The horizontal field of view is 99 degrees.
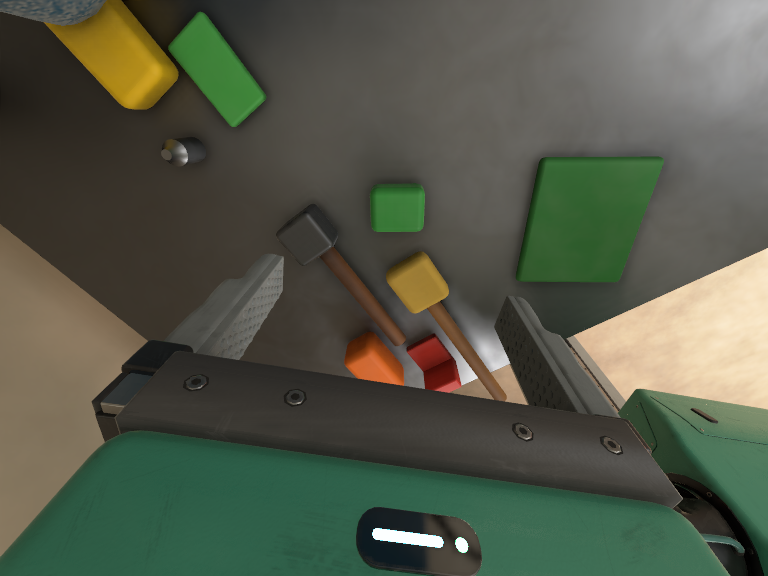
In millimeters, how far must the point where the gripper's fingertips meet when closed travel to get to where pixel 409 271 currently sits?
234

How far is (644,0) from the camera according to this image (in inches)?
11.46

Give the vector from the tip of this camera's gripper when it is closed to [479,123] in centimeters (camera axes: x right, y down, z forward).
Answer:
(9.5, -17.5, 17.7)

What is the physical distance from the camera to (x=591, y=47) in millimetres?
308

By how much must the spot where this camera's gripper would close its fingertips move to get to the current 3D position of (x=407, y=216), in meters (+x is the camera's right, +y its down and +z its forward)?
(0.021, -0.081, 0.193)

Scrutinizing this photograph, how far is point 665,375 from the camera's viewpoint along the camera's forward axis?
5.735ft

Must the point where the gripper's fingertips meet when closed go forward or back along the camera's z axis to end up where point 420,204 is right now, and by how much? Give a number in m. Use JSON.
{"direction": "forward", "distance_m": 0.187}

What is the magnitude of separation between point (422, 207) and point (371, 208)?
0.056 meters

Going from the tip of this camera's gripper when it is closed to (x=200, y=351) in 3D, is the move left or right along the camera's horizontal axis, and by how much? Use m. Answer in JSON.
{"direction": "left", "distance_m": 0.058}

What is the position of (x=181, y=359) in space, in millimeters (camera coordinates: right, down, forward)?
(-45, 16, 73)

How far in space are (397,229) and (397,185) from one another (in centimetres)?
4.8

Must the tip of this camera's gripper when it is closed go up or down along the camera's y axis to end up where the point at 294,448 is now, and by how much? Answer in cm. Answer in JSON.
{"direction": "down", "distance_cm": 2.8}

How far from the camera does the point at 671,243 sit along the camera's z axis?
39.7cm

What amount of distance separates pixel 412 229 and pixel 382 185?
2.30 inches

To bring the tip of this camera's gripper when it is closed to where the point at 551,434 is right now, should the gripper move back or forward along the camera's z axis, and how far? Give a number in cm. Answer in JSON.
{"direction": "back", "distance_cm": 9.2}

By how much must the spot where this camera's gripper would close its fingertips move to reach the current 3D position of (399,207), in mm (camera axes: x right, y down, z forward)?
(12, -90, 188)

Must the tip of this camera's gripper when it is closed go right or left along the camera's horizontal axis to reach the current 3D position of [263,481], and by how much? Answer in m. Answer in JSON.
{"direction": "left", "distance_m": 0.024}

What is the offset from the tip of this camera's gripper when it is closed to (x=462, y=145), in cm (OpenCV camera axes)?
(8.0, -15.7, 18.8)

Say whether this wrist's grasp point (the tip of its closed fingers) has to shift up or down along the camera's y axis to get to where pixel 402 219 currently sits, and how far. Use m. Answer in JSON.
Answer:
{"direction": "up", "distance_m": 0.078}

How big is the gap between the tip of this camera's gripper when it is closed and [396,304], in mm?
288
